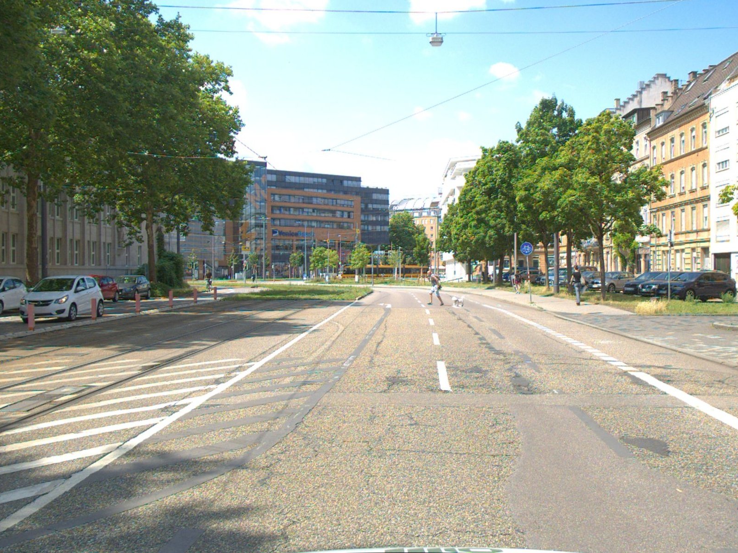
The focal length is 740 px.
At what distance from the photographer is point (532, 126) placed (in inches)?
1671

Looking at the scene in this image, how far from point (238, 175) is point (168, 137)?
2358cm

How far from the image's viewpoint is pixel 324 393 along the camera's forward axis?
32.3ft

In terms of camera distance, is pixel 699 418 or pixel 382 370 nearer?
pixel 699 418

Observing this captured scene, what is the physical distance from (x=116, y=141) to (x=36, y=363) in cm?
2011

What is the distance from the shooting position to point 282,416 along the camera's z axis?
8.13 m

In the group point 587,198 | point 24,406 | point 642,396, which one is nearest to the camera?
point 24,406

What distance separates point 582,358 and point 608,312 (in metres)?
15.8

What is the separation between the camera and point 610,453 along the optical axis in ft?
21.5

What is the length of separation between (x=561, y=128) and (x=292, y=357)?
33.5 m

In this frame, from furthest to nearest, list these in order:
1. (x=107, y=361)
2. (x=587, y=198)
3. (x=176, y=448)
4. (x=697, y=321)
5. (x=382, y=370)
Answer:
1. (x=587, y=198)
2. (x=697, y=321)
3. (x=107, y=361)
4. (x=382, y=370)
5. (x=176, y=448)

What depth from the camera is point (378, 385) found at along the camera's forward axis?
10.6 m

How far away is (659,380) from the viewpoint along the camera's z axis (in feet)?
36.4

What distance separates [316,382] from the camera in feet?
35.4

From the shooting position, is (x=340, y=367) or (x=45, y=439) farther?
(x=340, y=367)

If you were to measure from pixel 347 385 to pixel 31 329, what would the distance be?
16.2 meters

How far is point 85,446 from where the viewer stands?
6.83m

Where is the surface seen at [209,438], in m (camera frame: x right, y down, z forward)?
(-1.50, 1.46, 7.11)

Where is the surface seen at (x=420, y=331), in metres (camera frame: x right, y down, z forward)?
(1.38, 1.40, 19.87)

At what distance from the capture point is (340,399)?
368 inches

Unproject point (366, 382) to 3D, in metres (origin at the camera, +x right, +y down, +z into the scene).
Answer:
(-0.03, 1.47, 10.88)

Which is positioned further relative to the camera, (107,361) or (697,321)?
(697,321)

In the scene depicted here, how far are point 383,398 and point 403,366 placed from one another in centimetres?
325
